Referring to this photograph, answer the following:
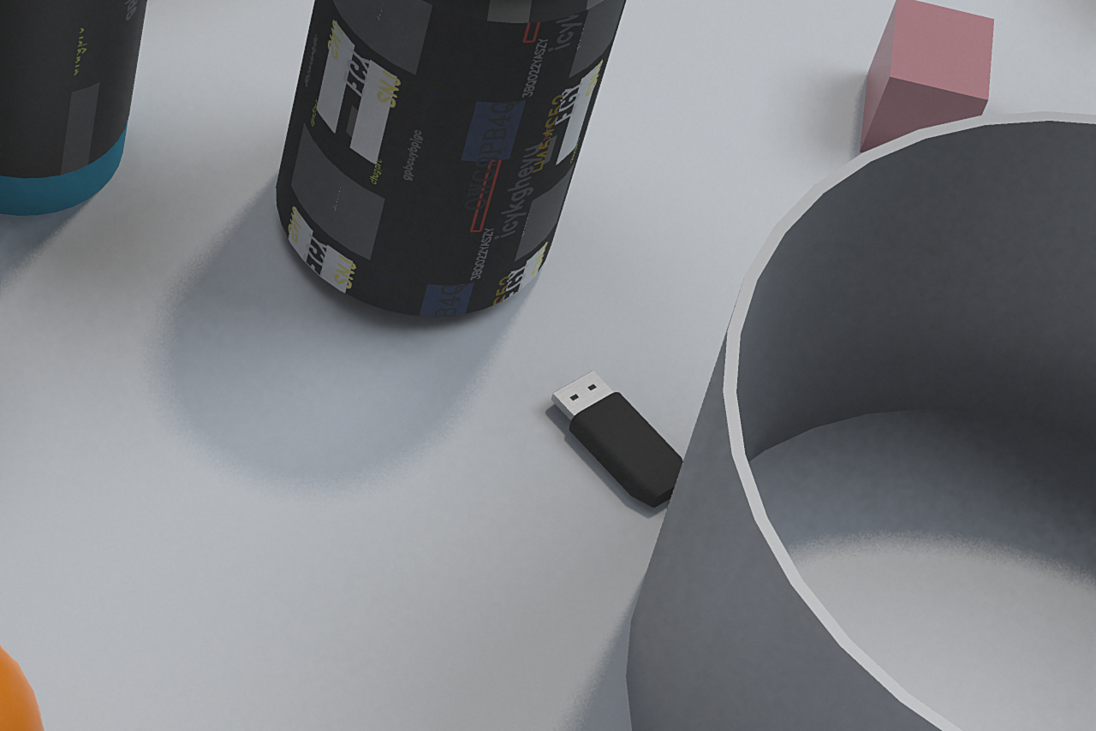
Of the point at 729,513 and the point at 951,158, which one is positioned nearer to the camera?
the point at 729,513

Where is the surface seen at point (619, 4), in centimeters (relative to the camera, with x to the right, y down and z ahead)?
(1.7, -8.7, 85.9)

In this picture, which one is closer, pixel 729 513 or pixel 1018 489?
pixel 729 513

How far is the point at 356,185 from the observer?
890 millimetres

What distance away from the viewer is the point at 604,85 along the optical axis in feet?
3.256

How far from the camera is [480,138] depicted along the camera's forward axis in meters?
0.867

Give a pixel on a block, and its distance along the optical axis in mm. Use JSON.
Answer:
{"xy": [926, 71], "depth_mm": 976}

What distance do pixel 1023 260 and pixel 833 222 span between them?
73 mm

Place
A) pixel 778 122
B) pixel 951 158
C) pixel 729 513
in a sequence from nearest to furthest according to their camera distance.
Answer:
pixel 729 513
pixel 951 158
pixel 778 122

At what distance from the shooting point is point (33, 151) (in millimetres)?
903

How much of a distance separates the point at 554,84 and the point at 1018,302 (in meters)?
0.137

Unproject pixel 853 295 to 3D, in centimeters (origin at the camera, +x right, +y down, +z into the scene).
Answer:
(7.6, -1.7, 88.1)

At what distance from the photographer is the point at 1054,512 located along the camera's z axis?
0.924 meters

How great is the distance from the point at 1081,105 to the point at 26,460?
1.097 ft

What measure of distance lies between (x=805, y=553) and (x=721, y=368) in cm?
12.1

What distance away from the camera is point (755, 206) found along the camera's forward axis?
0.975m

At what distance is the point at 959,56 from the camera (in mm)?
982

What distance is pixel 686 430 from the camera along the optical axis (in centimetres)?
92.2
